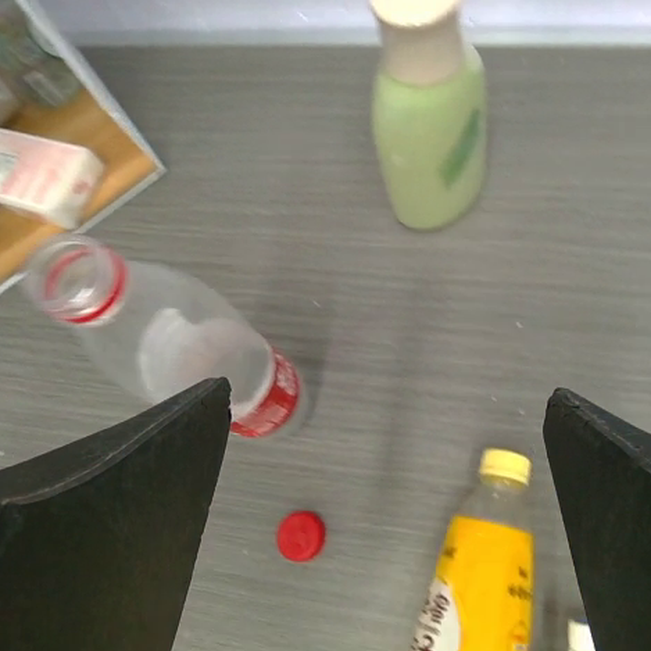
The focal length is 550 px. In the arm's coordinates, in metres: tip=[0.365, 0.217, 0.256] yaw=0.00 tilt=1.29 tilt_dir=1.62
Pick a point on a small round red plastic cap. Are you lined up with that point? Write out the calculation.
Small round red plastic cap: pixel (300, 530)
Where the gripper would land if it went straight down: (449, 497)
Offset right in the picture ≈ -0.097 m
Offset up in the picture ≈ -0.022 m
Picture right, in the arm's axes = (cos(yaw), sin(yaw)) = (cos(0.00), sin(0.00)) = (1.000, 0.000)
Picture up, in the arm's axes = (-sin(yaw), cos(yaw)) = (0.000, 1.000)
Move = offset right × picture right + offset up × picture up = -0.097 × (1.000, 0.000) + (-0.022) × (0.000, 1.000) = (-0.097, -0.022) m
Target = tip + move = (0.365, 0.217) + (-0.097, -0.022) = (0.268, 0.195) m
Length of the move = √((-0.097)² + (-0.022)²) = 0.099 m
Lined up (within 0.02 m)? 0.099 ≥ 0.02, so no
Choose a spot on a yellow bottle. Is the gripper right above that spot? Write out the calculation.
Yellow bottle: pixel (476, 614)
Where the gripper would land if it went straight down: (449, 497)
Offset right in the picture ≈ 0.016 m
Offset up in the picture ≈ -0.066 m
Picture right, in the arm's axes = (cos(yaw), sin(yaw)) = (cos(0.00), sin(0.00)) = (1.000, 0.000)
Picture up, in the arm's axes = (-sin(yaw), cos(yaw)) = (0.000, 1.000)
Move = offset right × picture right + offset up × picture up = 0.016 × (1.000, 0.000) + (-0.066) × (0.000, 1.000) = (0.016, -0.066) m
Target = tip + move = (0.365, 0.217) + (0.016, -0.066) = (0.381, 0.151) m
Length of the move = √(0.016² + (-0.066)²) = 0.068 m
Lined up (within 0.02 m)? 0.068 ≥ 0.02, so no
